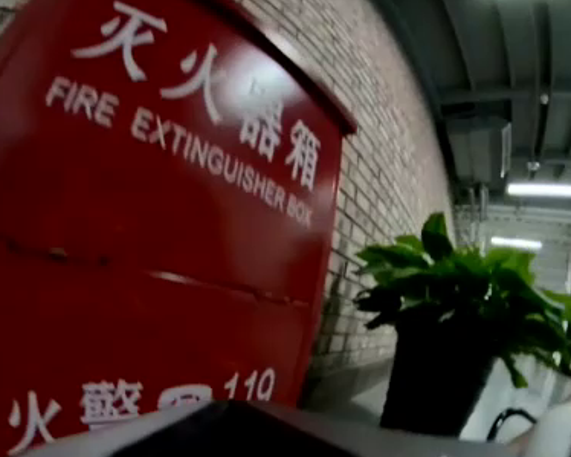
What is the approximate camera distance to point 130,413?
3.74 inches

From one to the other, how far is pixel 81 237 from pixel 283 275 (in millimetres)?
166

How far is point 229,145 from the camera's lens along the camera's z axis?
17.3 cm

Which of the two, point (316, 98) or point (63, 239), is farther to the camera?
point (316, 98)

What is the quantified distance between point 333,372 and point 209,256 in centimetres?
73.4

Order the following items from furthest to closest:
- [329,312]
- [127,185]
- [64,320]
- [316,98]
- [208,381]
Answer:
[329,312] > [316,98] > [208,381] > [127,185] > [64,320]

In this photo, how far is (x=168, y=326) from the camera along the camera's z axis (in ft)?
0.412

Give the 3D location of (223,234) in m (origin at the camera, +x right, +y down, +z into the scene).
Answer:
(-0.044, 0.004, 0.164)

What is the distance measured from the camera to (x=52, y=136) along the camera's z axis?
8.3cm

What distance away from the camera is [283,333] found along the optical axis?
0.213 meters

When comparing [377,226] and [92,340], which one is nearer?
[92,340]

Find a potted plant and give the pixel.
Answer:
(466,301)

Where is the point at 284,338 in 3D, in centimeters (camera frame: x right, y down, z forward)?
(0.3, 10.8, 21.5)

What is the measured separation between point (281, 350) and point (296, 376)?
0.173 feet

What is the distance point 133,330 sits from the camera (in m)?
0.107

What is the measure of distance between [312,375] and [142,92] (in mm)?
728

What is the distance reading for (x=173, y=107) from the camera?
0.455ft

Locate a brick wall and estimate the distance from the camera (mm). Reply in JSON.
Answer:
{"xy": [371, 129], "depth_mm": 956}

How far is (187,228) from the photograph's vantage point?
142 millimetres
